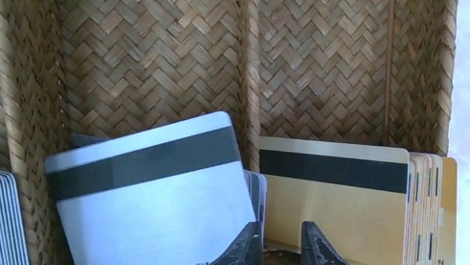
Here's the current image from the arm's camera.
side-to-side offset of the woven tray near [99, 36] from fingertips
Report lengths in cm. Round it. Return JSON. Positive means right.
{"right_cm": -9}

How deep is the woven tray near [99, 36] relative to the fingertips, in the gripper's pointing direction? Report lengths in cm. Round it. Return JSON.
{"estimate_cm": 9}

